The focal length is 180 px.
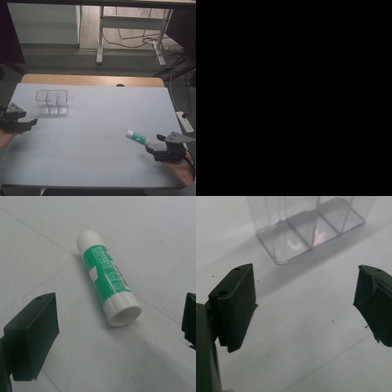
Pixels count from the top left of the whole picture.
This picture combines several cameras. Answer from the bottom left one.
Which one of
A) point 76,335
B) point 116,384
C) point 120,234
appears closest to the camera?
point 116,384

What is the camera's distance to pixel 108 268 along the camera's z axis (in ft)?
0.464

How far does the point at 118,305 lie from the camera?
123mm

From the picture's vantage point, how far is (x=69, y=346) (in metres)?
0.132

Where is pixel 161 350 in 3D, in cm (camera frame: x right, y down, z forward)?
(4.6, 4.1, 12.7)

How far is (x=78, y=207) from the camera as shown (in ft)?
0.839

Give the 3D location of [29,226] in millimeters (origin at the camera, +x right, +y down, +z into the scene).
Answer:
(-87, -86, 228)

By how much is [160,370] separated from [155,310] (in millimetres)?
48

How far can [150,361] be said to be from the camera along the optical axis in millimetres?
123

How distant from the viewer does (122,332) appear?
137mm

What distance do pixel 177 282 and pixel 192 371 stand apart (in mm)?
79

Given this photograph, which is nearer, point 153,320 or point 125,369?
point 125,369

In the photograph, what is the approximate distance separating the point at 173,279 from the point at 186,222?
108 millimetres

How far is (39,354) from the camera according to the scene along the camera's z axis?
0.076 meters

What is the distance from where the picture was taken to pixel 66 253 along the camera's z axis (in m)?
0.194

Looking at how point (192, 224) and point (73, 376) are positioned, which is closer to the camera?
point (73, 376)

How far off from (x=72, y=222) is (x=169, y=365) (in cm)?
19.8
